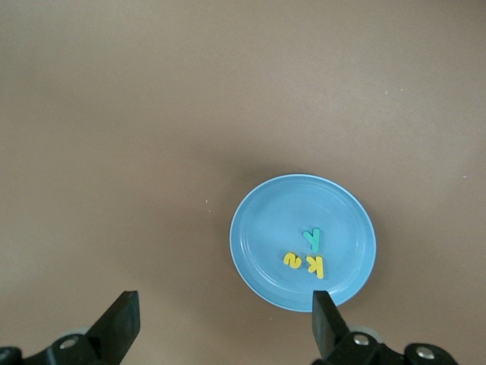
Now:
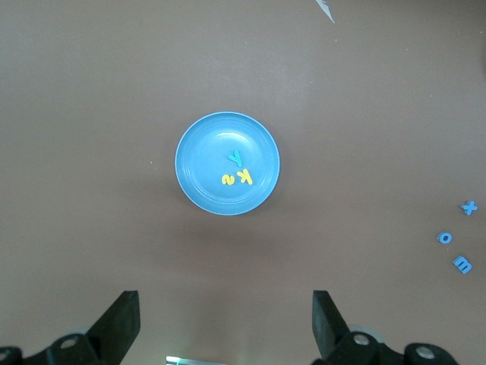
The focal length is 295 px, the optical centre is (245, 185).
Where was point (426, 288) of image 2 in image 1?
out of view
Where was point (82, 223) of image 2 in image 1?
[109, 237]
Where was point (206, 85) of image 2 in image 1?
[309, 132]
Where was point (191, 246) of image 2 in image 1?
[218, 315]
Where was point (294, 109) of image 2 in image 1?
[420, 204]
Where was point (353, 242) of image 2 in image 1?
out of view
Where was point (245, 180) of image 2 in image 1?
[314, 271]
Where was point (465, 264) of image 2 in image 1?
out of view
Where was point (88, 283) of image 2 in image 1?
[96, 300]
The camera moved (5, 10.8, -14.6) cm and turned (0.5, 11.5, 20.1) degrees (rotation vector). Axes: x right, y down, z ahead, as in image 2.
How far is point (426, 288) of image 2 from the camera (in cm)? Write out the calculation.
Match in image 1: out of view, so can't triangulate
Estimated depth ≈ 64.3 cm
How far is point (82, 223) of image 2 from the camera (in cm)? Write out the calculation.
Match in image 1: (109, 237)
Lens distortion: small
Corrected for the turn = (109, 237) rotated by (-0.5, -11.5, -20.1) degrees = (61, 306)
Parallax in y = 306 − 223 = 83 px
Pixels from centre = 306 − 185 = 121 px
Depth = (focal length × move down − pixels from centre × move ahead) ÷ parallax = (295 × 10.8 − 121 × (-14.6)) ÷ 83 = (3186 − (-1766.6)) ÷ 83 = 4952.6 ÷ 83 = 59.7 cm
